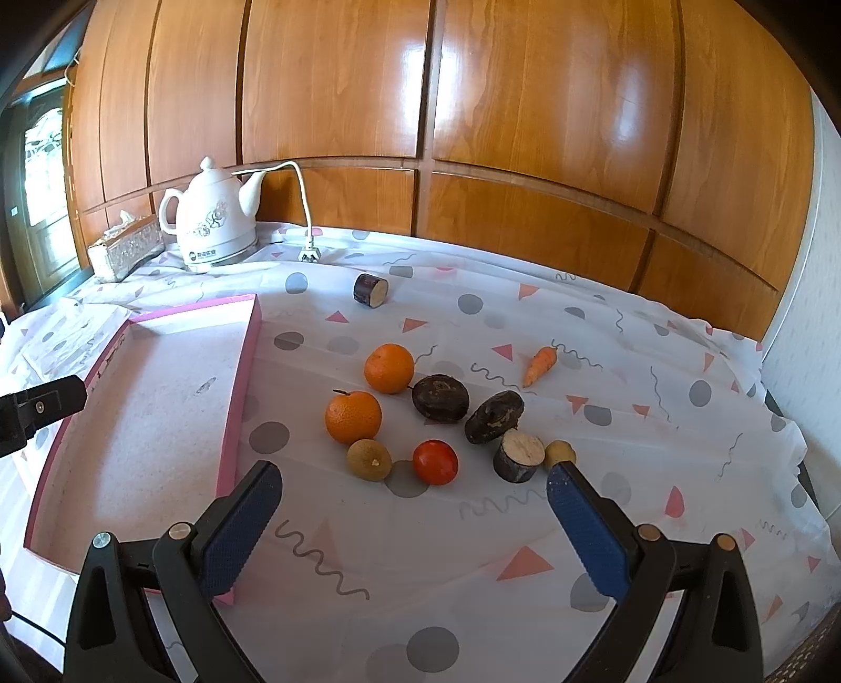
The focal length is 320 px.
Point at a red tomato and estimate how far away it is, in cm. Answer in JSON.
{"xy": [433, 458], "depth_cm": 19.7}
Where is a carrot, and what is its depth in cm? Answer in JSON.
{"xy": [544, 359], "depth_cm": 30.3}
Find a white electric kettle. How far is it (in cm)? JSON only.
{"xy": [217, 209], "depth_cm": 40.6}
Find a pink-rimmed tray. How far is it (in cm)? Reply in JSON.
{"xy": [173, 451], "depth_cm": 18.8}
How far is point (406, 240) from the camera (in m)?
0.497
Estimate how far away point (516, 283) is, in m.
0.380
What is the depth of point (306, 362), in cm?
28.6
